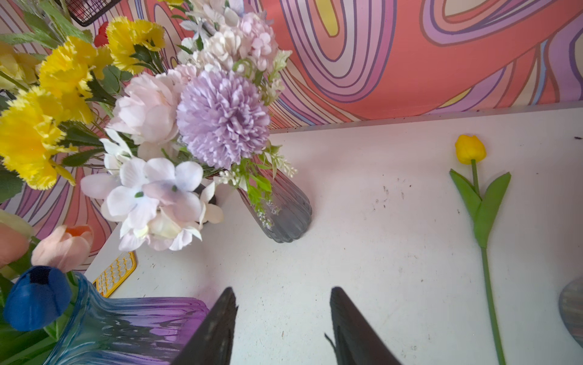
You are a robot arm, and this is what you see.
Prompt: Which way should the gripper drift, left or right, to steer clear of the purple vase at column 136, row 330?
Response: Right

Prompt: Which way should the purple vase slide to get closer to the centre of the photo, left or right?
Response: Right

